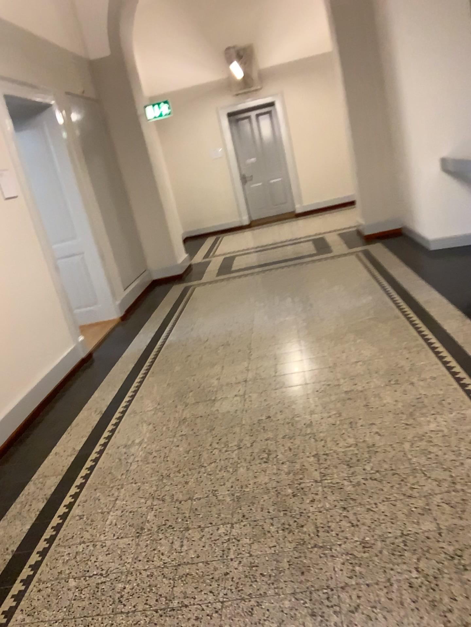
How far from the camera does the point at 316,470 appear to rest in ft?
7.95

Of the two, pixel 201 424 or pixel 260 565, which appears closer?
pixel 260 565

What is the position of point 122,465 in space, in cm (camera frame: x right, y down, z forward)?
(-62, 84, 285)

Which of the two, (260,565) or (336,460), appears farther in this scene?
(336,460)

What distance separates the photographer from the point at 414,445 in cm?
243

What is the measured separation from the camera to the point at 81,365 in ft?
15.2

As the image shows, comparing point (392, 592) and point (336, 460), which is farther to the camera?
point (336, 460)

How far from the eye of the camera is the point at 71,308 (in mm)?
4938

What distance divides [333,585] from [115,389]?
2.49 m

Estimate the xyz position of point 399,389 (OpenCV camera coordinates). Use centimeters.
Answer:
(92, 44, 296)

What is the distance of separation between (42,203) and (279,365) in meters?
2.75

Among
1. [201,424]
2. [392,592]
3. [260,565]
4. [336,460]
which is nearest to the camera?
[392,592]

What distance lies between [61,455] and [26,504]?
0.45 m

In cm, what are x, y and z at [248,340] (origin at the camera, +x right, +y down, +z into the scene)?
(9, 24, 431)

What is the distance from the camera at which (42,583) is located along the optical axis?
2123mm

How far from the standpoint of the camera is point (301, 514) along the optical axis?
7.09 feet

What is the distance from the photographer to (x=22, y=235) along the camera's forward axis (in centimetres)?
412

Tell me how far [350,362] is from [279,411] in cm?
70

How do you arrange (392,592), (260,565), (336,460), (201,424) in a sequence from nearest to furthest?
(392,592) → (260,565) → (336,460) → (201,424)

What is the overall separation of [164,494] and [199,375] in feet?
4.60

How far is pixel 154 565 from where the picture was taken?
207 cm

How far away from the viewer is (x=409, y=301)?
4352mm

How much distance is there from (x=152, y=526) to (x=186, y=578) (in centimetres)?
38
